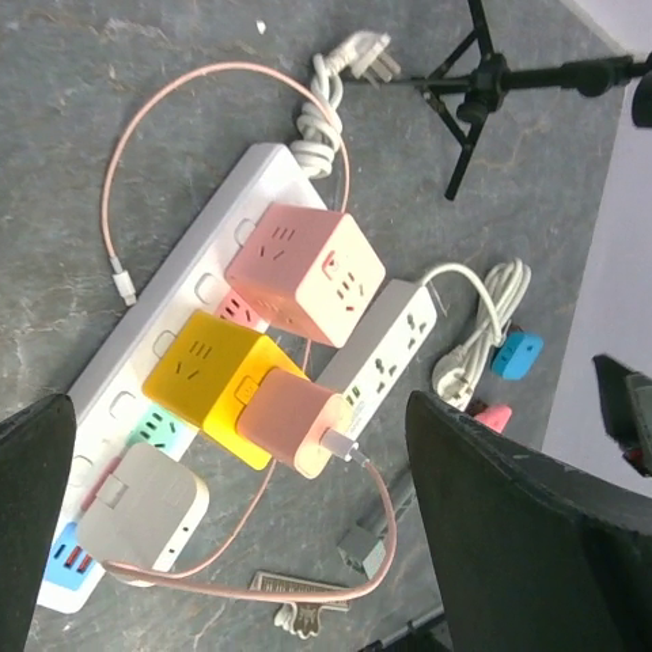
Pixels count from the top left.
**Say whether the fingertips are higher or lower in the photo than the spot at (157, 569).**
higher

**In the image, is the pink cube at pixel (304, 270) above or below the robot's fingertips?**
above

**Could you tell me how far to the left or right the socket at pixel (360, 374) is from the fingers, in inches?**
right: 3.7in

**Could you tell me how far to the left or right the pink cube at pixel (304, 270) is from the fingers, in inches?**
right: 1.4in

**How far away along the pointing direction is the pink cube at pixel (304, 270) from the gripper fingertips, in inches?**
5.6in

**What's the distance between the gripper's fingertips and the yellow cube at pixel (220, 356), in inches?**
6.3in

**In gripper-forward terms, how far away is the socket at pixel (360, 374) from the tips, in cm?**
18.6cm

